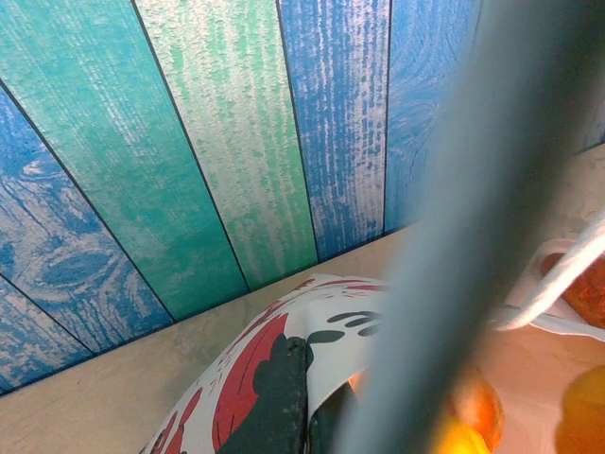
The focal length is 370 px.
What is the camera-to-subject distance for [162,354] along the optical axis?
1.293ft

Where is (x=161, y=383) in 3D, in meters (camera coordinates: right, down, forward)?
(-0.146, 0.159, 0.373)

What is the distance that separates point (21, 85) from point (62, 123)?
0.032 meters

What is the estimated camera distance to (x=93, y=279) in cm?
35.7

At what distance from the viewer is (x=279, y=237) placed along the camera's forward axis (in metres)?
0.422

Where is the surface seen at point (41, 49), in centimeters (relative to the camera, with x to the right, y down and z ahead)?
(-16.5, -11.1, 22.8)

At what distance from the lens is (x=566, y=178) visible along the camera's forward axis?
496 mm

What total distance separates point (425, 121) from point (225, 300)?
1.016 feet

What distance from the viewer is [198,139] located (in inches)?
12.14

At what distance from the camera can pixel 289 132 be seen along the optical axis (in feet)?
1.113

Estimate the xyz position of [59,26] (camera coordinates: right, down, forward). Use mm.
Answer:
(-151, -123, 225)

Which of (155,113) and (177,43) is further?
(155,113)

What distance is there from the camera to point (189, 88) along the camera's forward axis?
27.9 centimetres

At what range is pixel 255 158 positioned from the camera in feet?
1.124

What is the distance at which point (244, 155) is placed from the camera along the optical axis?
1.102 feet

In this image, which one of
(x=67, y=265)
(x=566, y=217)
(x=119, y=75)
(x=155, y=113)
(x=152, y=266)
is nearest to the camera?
(x=119, y=75)

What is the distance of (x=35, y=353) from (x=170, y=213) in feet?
0.721

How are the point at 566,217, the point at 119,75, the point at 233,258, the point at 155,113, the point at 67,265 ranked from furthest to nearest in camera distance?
1. the point at 566,217
2. the point at 233,258
3. the point at 67,265
4. the point at 155,113
5. the point at 119,75

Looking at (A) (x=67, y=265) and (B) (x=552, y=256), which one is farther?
(B) (x=552, y=256)

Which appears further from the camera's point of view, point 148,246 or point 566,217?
point 566,217

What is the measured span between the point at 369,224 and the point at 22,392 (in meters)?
0.425

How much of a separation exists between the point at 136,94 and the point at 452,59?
28.8 cm

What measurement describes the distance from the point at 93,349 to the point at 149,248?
0.158m
